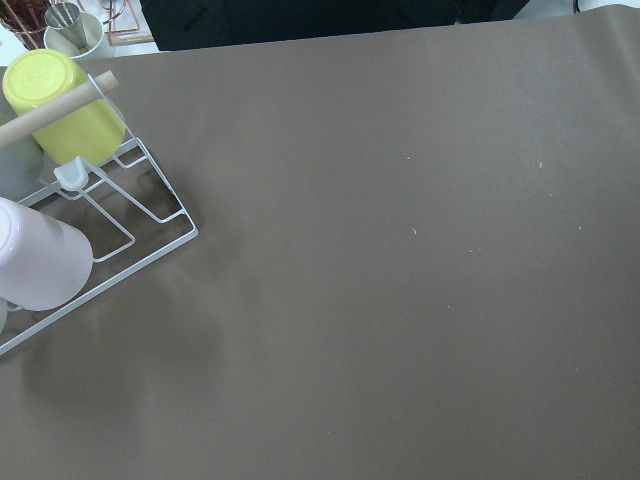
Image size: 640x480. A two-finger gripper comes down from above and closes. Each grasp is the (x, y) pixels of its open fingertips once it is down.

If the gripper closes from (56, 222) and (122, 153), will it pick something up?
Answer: Yes

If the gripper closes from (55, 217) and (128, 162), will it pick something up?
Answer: Yes

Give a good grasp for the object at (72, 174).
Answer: [[76, 153], [126, 215]]

